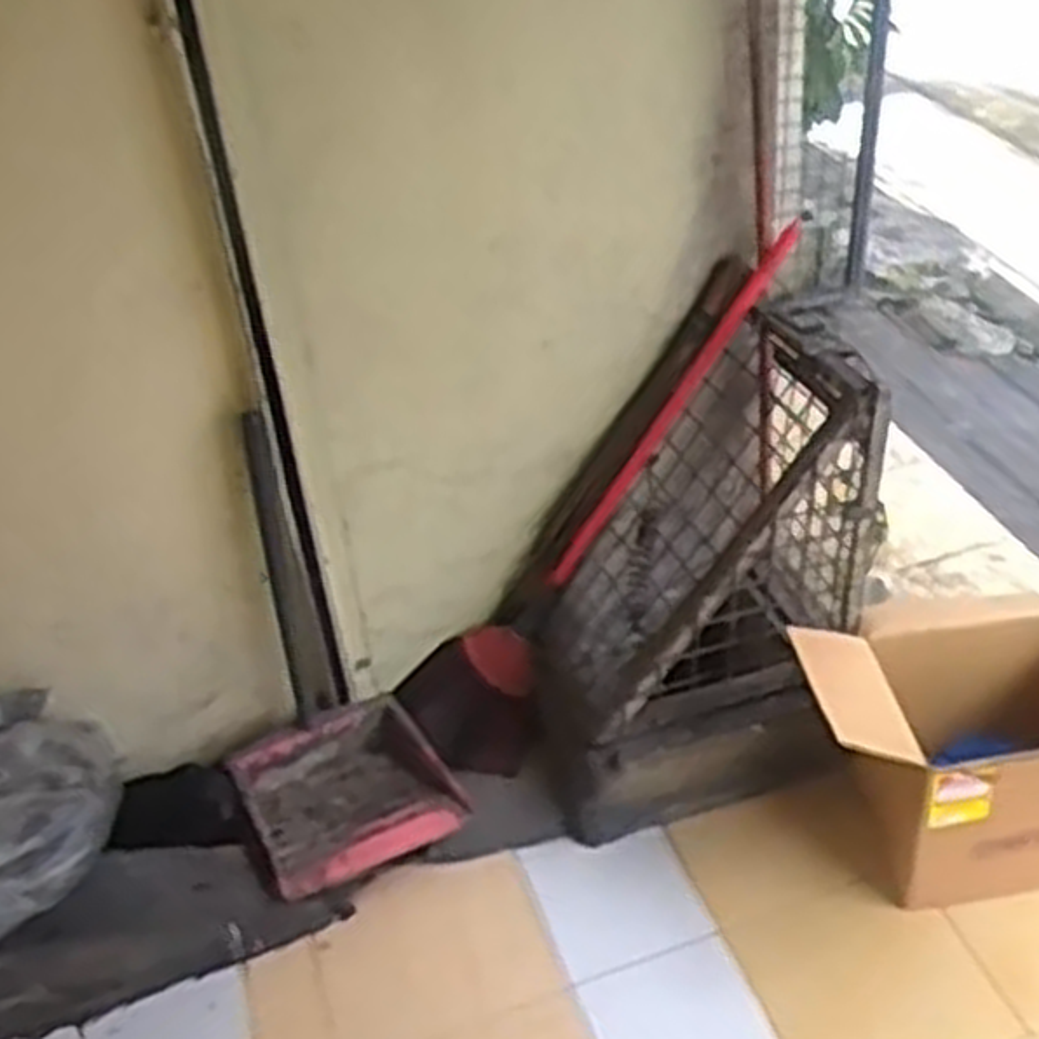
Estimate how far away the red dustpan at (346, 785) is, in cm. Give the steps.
Edge pixels: (256, 836), (440, 758)
Real size ≈ 28.2 cm
Apparent size = √((440 − 256)² + (836 − 758)²) = 200 px
Focal length ≈ 1340 px
Depth = focal length × real size ÷ apparent size = 1340 × 28.2 ÷ 200 = 188.9 cm
